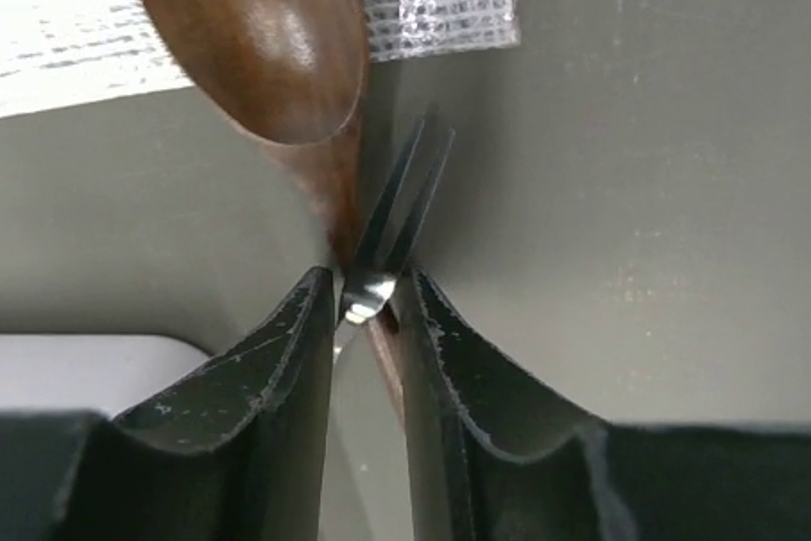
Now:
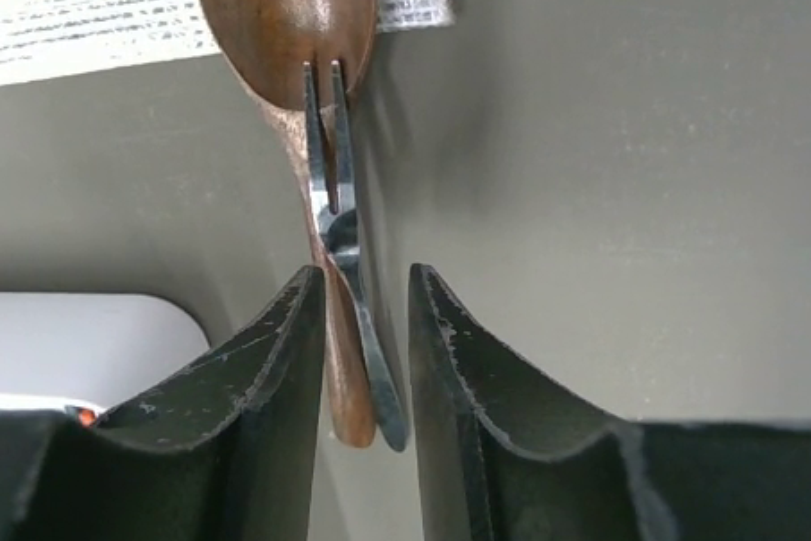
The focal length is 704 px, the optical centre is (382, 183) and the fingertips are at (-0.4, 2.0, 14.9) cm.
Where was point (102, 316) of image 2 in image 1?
[111, 361]
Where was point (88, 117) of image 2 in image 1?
[85, 152]
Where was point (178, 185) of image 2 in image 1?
[189, 222]
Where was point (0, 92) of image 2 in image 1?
out of view
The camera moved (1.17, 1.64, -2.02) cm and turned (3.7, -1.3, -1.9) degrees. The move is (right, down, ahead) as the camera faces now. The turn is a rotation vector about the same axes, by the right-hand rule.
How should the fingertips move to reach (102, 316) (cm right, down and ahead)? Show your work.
Match in image 1: (111, 361)
Lens distortion: small
Corrected for the turn = (111, 361) rotated by (-3.7, 1.3, 1.9) degrees = (118, 399)
Shift in y = 399 - 316 = 83 px
Pixels from centre = 399 - 183 = 216 px
Depth = (focal length * move down - pixels from centre * move ahead) / shift = (704 * 1.64 - 216 * (-2.02)) / 83 = (1154.56 - (-436.32)) / 83 = 1590.88 / 83 = 19.2 cm
Right of the camera = (x - centre x) * depth / focal length = (102 - 382) * 19.2 / 704 = -7.6 cm
Down from the camera = (y - centre y) * depth / focal length = (316 - 183) * 19.2 / 704 = 3.6 cm
From the fingertips = (right, down, depth) - fingertips = (-7.6, 3.6, 19.2) - (-0.4, 2.0, 14.9) = (-7.2, 1.6, 4.3) cm
Would closing now pinch that exact spot? no
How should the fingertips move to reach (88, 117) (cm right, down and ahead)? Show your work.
Match in image 1: (85, 152)
Lens distortion: small
Corrected for the turn = (85, 152) rotated by (-3.7, 1.3, 1.9) degrees = (104, 188)
Shift in y = 188 - 117 = 71 px
Pixels from centre = 188 - 183 = 5 px
Depth = (focal length * move down - pixels from centre * move ahead) / shift = (704 * 1.64 - 5 * (-2.02)) / 71 = (1154.56 - (-10.1)) / 71 = 1164.66 / 71 = 16.4 cm
Right of the camera = (x - centre x) * depth / focal length = (88 - 382) * 16.4 / 704 = -6.8 cm
Down from the camera = (y - centre y) * depth / focal length = (117 - 183) * 16.4 / 704 = -1.5 cm
From the fingertips = (right, down, depth) - fingertips = (-6.8, -1.5, 16.4) - (-0.4, 2.0, 14.9) = (-6.4, -3.5, 1.5) cm
Would closing now pinch that exact spot? no
